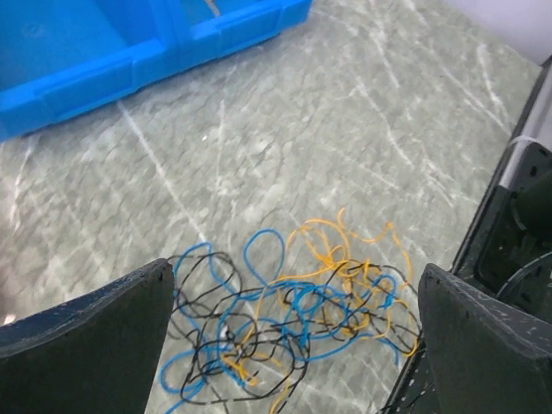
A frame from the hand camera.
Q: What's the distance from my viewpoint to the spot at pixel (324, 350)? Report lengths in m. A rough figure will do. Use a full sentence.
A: In camera coordinates, the spot at pixel (324, 350) has a depth of 0.33 metres.
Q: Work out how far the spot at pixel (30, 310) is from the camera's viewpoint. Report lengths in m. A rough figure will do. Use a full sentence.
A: Measured from the camera, the spot at pixel (30, 310) is 0.30 metres away.
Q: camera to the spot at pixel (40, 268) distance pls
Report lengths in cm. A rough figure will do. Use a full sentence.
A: Measured from the camera, the spot at pixel (40, 268) is 32 centimetres away.
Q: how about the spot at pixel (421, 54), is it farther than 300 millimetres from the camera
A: yep
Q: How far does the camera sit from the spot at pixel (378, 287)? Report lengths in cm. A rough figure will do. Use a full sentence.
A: The spot at pixel (378, 287) lies at roughly 36 centimetres from the camera.
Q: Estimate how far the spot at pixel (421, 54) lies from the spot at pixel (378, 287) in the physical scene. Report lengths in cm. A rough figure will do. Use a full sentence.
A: The distance separating the spot at pixel (378, 287) and the spot at pixel (421, 54) is roughly 30 centimetres.
